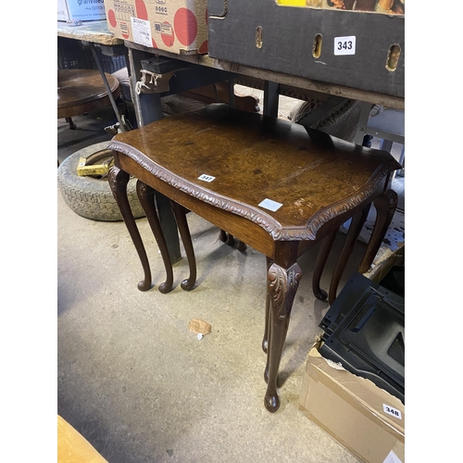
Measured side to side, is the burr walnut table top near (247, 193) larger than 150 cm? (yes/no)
No.

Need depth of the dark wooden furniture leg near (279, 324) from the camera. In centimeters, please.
Around 117.7 cm.

